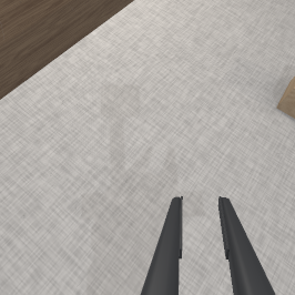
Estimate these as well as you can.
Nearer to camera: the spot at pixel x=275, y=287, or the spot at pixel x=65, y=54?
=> The spot at pixel x=275, y=287.
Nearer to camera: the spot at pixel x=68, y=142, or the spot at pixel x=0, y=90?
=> The spot at pixel x=68, y=142.
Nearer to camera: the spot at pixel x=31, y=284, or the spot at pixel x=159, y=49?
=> The spot at pixel x=31, y=284.
